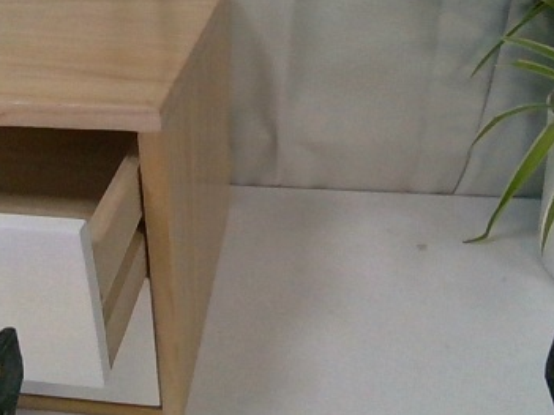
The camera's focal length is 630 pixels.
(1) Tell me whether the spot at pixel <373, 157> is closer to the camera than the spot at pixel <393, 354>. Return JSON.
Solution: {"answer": false}
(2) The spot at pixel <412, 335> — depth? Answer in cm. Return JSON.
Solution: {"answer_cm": 47.0}
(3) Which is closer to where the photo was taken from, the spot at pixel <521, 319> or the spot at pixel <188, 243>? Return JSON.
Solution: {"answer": "spot at pixel <188, 243>"}
